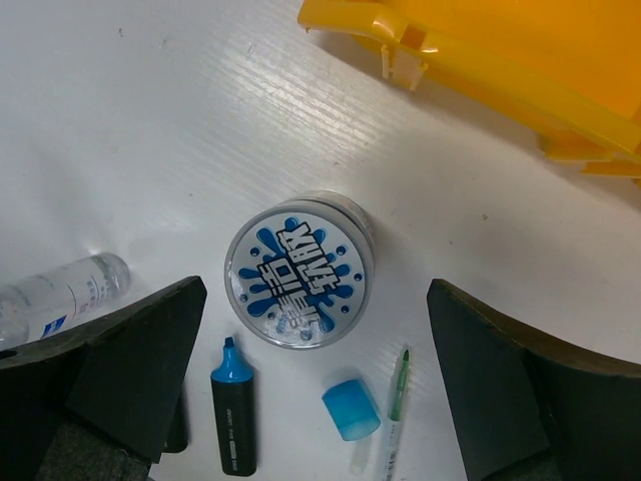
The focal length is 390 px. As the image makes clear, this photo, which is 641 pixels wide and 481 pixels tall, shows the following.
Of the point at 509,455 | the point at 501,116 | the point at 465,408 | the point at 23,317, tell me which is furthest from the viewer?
the point at 501,116

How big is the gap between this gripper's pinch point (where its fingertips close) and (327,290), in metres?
0.01

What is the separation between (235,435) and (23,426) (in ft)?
0.69

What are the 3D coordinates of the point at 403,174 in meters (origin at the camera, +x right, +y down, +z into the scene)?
(0.041, -0.035, 0.219)

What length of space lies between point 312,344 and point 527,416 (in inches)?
4.16

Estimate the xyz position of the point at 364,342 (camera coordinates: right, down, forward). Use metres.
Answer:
(0.021, 0.064, 0.241)

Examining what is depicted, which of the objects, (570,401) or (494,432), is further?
(494,432)

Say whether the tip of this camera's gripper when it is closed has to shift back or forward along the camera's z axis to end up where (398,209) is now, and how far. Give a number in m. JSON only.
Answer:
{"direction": "forward", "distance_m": 0.074}

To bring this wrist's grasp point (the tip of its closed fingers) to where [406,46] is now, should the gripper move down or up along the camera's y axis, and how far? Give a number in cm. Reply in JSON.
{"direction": "up", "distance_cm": 8.7}

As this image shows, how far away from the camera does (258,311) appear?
0.17 m

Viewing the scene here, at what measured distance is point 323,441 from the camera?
0.26 metres

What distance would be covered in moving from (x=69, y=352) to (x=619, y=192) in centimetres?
24.8

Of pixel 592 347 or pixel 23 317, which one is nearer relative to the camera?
pixel 23 317

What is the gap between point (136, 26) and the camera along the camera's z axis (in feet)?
0.73

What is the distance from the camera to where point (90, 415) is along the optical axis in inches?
3.18

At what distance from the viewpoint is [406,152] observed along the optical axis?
0.22m

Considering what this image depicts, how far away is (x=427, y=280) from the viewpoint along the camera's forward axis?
0.750 feet

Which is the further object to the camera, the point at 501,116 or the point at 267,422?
the point at 267,422

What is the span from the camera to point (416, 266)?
228 mm

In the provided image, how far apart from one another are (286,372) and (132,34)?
0.22 metres

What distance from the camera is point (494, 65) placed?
5.40 inches

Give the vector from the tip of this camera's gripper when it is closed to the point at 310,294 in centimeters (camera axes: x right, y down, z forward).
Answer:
(-0.2, 0.5, 1.6)

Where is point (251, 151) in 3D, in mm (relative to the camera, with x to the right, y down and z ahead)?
(-45, -50, 228)

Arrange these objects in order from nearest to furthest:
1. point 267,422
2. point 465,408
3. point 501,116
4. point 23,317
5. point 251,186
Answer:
point 465,408, point 23,317, point 501,116, point 251,186, point 267,422

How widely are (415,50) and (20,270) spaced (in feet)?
0.93

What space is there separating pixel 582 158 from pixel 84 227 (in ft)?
0.92

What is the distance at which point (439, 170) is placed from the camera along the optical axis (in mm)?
216
